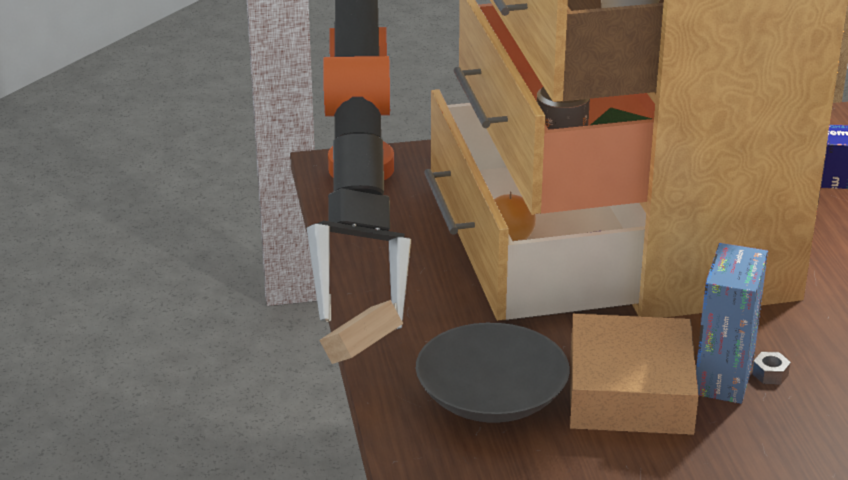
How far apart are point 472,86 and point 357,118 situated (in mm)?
315

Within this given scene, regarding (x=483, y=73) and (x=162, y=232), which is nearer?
(x=483, y=73)

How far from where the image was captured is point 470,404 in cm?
194.1

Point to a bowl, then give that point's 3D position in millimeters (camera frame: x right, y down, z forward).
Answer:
(492,371), at (85, 162, 1996)

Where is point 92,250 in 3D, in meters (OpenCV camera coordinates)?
(-0.795, 0.025, 3.879)

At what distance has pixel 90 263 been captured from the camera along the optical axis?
383.0 cm

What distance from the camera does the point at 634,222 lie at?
221.0 cm

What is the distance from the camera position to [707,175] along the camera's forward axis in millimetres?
2002

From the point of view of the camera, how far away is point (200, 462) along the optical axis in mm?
3206

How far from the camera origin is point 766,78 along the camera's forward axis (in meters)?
1.946

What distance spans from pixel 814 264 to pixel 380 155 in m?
0.647

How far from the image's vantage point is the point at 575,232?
2.254 metres

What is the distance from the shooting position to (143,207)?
13.291 ft

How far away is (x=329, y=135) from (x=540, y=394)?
2505 millimetres

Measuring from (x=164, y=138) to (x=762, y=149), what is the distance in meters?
2.620

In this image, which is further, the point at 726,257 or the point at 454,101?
the point at 454,101

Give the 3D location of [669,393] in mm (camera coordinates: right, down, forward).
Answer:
(284, 177, 1869)

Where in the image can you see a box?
(632, 374)

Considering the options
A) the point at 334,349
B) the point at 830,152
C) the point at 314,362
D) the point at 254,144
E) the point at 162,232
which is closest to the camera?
the point at 334,349
